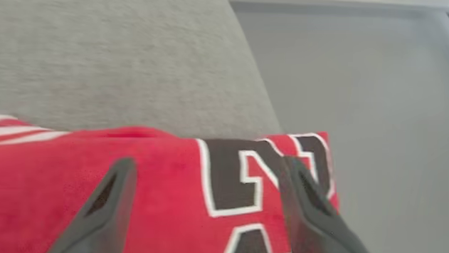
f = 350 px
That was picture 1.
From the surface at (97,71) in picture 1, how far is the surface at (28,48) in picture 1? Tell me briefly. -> approx 42 millimeters
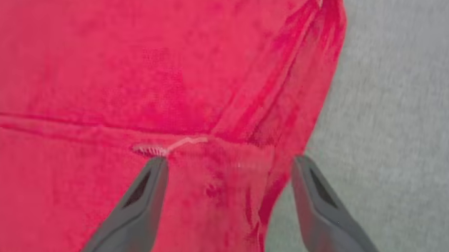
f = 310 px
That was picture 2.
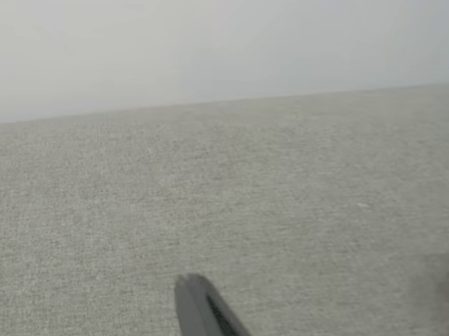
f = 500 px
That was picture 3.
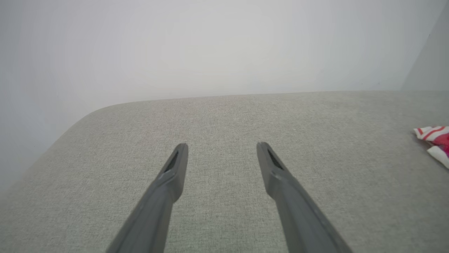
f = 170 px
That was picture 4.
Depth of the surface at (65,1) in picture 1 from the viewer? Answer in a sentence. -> That's 217 millimeters.
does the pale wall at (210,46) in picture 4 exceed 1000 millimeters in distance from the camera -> no
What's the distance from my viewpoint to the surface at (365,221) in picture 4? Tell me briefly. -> 167 millimeters from the camera.
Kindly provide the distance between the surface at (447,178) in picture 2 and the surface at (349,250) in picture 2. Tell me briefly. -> 139 millimeters or so.
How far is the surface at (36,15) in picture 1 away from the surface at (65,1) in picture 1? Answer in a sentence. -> It comes to 22 millimeters.
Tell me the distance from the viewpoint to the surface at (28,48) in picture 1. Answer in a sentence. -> I'd say 191 millimeters.
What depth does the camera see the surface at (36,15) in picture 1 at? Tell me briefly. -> 204 millimeters or so.
